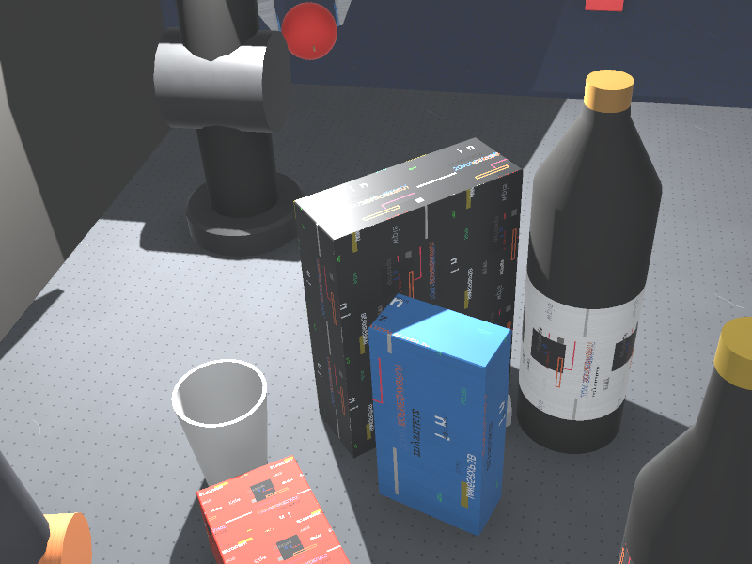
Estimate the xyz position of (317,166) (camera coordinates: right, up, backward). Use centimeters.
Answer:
(-7.3, 14.3, -111.2)

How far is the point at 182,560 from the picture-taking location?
0.670 meters

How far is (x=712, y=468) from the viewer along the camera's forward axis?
0.425 m

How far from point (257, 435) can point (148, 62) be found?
0.761 m

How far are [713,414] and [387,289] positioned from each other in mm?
289

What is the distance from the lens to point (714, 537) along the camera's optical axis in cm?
43.2

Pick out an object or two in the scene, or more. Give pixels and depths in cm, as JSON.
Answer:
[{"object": "bottle", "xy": [587, 273], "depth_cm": 61.9}, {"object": "box", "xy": [440, 410], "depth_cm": 61.2}]

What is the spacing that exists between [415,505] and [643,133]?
0.655 m

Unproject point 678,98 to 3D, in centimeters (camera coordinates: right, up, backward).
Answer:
(92.3, 56.2, -273.2)

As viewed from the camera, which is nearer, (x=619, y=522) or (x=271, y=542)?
(x=271, y=542)

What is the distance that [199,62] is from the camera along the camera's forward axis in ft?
2.827

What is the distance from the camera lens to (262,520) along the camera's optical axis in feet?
2.020

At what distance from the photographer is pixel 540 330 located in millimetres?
674

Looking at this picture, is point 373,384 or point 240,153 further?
point 240,153

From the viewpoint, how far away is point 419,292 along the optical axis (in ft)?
2.216

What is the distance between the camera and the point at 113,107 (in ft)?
3.866

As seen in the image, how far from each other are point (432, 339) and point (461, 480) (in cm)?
12.2
